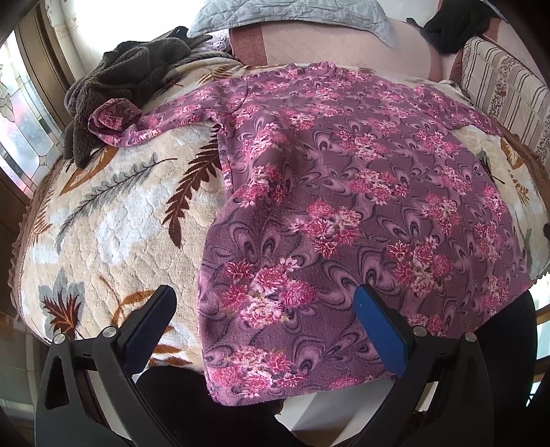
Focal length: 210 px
Pick the farther one: the leaf-patterned blanket at pixel x=120, y=224 or the surface at x=353, y=352.
=> The leaf-patterned blanket at pixel x=120, y=224
Which of the surface at x=407, y=264 or the surface at x=132, y=126 is the shorter distance from the camera?
=> The surface at x=407, y=264
Looking at this photo, what's the depth of the surface at x=383, y=135? Roughly is fine.
=> 0.25 m
How far is the surface at x=119, y=83 from me, looking through this camera? Roughly is fine.
=> 0.32 m
What's the distance from my viewpoint to the surface at x=375, y=185? Roughly is fine.
=> 0.20 m
Now find how far the leaf-patterned blanket at pixel x=120, y=224 is from the surface at x=132, y=126. Roughly is fine.
=> 0.21 m
The surface at x=353, y=352 to the surface at x=105, y=206, how far? Roughly is fine.
=> 0.32 m
How far is the surface at x=407, y=264 from the surface at x=119, y=83? Roughly is fine.
=> 0.62 m
